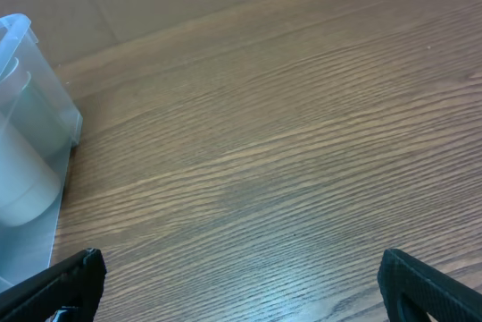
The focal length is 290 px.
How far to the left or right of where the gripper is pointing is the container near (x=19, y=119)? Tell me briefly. 20.8 cm left, more or less.
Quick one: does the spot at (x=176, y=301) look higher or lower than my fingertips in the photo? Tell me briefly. In the photo, the spot at (x=176, y=301) appears lower than the fingertips.
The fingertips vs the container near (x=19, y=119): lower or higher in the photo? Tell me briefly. The fingertips are lower in the photo.
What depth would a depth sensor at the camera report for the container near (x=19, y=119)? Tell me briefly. Depth: 27.2 cm.
